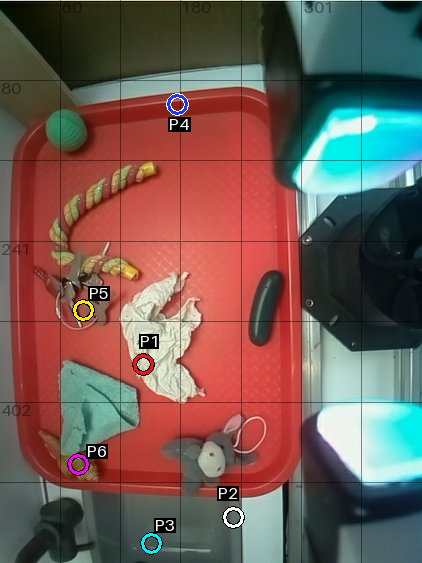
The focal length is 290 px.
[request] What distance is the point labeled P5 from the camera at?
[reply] 311 mm
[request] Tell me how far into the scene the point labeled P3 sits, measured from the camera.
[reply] 304 mm
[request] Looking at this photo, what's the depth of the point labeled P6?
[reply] 288 mm
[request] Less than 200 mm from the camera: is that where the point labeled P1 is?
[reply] no
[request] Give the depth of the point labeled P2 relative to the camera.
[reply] 295 mm
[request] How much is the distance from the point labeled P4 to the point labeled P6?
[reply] 391 mm
